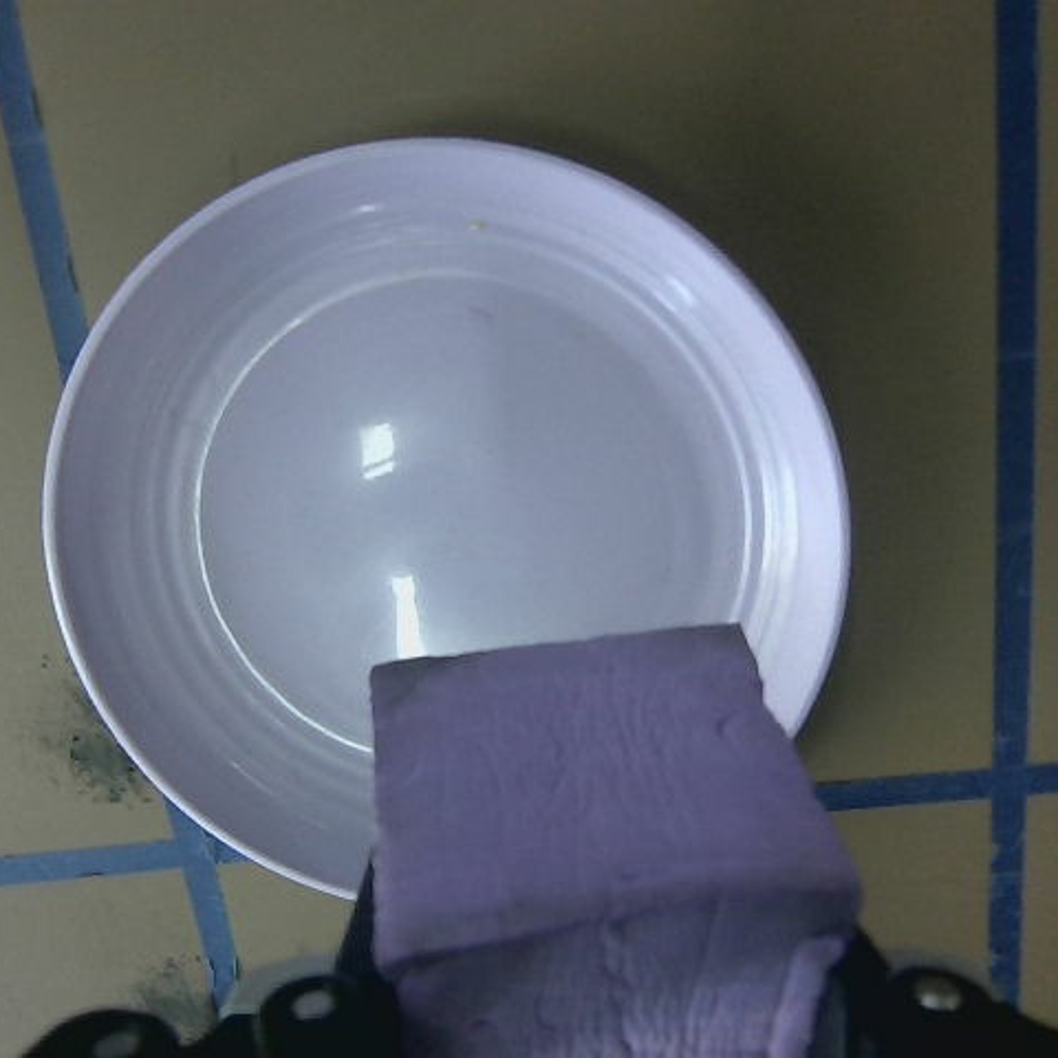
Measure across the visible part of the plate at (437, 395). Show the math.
Physical span ≈ 18.7 cm
Edge pixels: (62, 623), (796, 354)
Apparent span = √((796 - 62)² + (623 - 354)²) = 782 px
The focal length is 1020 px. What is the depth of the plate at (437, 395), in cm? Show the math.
Distance = focal length · physical span / apparent span = 1020 · 18.7 / 782 = 24.4 cm
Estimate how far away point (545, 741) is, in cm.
13.7
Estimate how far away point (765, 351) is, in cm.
23.9
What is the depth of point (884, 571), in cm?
27.1
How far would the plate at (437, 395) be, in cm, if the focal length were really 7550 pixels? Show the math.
Distance = focal length · physical span / apparent span = 7550 · 18.7 / 782 = 180.5 cm
